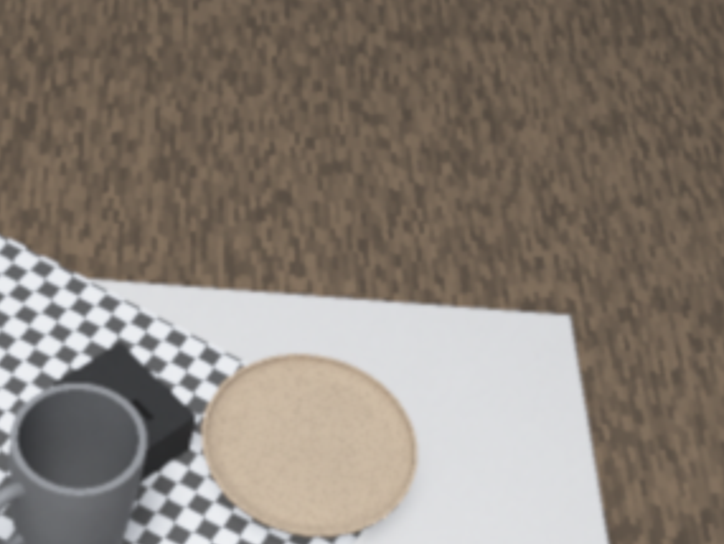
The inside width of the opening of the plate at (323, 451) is 149 mm.
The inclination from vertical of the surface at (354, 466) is 90°.
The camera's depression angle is 48°.
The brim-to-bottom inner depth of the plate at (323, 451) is 9 mm.
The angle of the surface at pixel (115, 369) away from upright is 90°.
